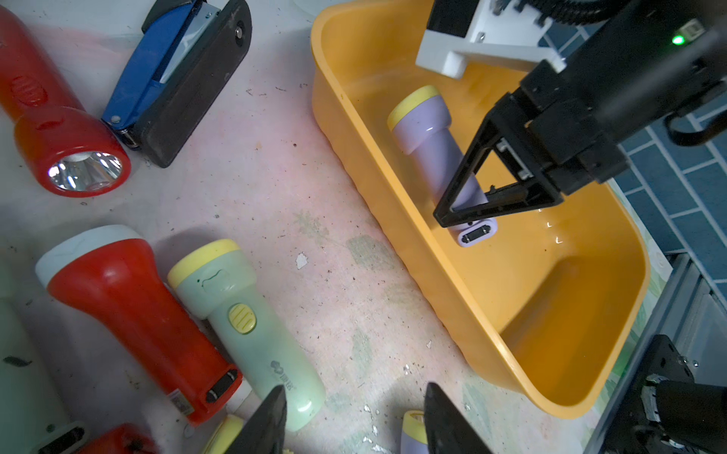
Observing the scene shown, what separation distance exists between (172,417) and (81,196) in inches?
5.87

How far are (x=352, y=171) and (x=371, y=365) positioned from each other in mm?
156

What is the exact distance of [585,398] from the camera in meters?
0.184

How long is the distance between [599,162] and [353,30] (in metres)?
0.213

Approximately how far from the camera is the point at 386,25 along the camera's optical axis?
0.819ft

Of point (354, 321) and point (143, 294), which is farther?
point (354, 321)

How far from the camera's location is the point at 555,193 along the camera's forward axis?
0.468 feet

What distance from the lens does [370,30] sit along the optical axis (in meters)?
0.241

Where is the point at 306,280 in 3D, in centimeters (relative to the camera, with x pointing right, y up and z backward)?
(-4.1, -3.0, -21.4)

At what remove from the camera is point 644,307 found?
1.220 ft

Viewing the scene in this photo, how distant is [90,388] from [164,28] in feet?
0.809

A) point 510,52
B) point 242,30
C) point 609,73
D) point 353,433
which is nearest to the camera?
point 609,73

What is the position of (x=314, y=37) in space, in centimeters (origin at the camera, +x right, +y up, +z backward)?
(-3.1, 14.4, -19.1)

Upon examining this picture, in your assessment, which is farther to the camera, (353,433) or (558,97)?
(353,433)

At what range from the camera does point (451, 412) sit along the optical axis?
0.249 feet

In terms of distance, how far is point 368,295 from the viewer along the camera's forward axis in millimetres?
229

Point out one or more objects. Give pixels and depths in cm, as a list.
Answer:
- red flashlight (138, 314): 14.2 cm
- lilac flashlight (429, 138): 20.3 cm
- yellow tray (326, 98): 19.8 cm
- pale green flashlight (251, 334): 15.7 cm

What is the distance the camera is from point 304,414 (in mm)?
159
